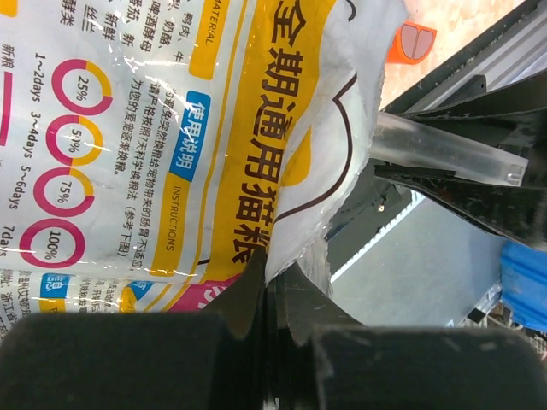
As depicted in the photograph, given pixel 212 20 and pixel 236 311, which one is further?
pixel 212 20

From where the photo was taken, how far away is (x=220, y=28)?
0.451ft

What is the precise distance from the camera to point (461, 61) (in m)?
0.482

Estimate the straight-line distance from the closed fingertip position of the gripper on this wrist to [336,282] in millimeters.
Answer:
358

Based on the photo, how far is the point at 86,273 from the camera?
0.151 m

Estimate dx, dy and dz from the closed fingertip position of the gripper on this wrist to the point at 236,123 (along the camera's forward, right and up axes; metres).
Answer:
(-0.004, -0.015, 0.051)

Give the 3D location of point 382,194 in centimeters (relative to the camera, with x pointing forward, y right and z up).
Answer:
(47.0, 13.9, 1.4)

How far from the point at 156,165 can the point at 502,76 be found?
0.574 metres

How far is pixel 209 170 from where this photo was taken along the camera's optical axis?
0.492ft

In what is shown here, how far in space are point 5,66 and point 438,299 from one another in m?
0.706

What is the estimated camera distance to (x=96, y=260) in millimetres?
152

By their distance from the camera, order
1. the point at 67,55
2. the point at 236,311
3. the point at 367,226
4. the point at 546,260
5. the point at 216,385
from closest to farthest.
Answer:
the point at 216,385
the point at 236,311
the point at 67,55
the point at 367,226
the point at 546,260

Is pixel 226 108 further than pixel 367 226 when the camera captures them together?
No

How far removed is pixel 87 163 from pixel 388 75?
1.182ft

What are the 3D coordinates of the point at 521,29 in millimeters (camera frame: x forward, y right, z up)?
(530, 361, 255)

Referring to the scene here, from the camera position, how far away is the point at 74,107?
0.136m

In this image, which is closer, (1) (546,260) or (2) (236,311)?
(2) (236,311)

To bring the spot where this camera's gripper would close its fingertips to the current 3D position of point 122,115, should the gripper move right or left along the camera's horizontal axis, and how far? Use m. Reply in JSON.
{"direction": "left", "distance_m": 0.058}

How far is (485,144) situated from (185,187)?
0.533 ft

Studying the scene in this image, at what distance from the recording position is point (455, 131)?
0.645 feet

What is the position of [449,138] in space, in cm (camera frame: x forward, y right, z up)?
(20.2, 9.7, 3.6)

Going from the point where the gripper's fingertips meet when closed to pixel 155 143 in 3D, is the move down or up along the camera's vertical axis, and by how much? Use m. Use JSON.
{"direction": "up", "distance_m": 0.043}

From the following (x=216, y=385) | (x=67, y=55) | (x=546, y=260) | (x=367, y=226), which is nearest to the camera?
(x=216, y=385)

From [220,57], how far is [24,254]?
10.8cm

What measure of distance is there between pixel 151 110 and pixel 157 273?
6.7 cm

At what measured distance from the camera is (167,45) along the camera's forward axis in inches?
5.42

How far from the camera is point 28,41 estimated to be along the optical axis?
0.125 m
